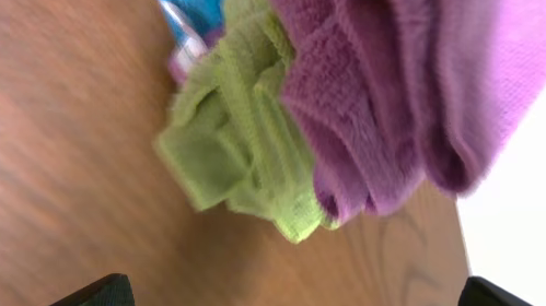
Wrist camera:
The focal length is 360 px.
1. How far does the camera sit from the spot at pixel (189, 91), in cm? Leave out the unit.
16.8
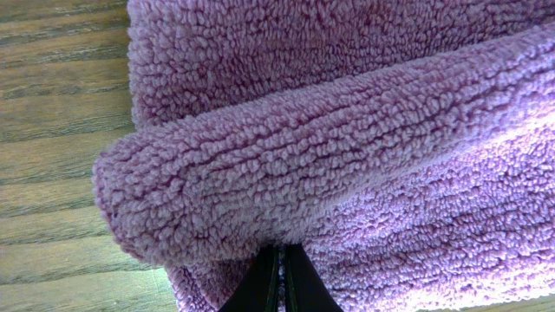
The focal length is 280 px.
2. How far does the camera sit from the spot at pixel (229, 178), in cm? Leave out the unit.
6.9
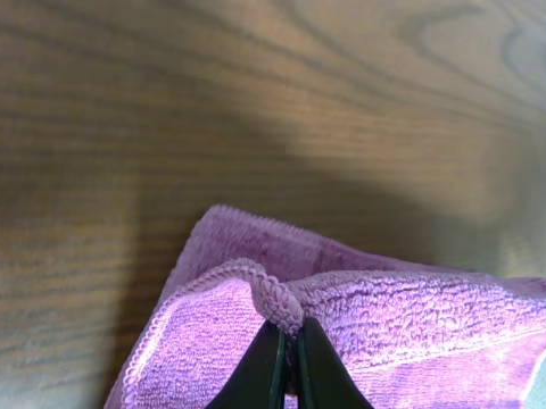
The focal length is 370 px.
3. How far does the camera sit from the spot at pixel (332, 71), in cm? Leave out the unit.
20.4
